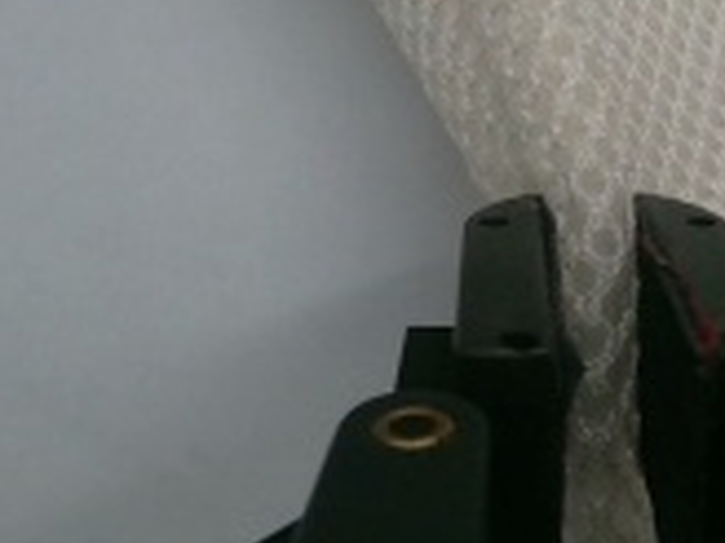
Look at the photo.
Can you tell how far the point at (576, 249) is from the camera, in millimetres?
100 mm
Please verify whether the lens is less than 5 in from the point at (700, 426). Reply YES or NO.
YES
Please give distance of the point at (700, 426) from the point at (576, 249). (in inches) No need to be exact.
1 in
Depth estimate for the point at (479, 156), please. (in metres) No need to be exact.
0.12 m
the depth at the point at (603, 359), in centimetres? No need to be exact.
10 cm
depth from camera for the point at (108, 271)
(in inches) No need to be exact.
6 in
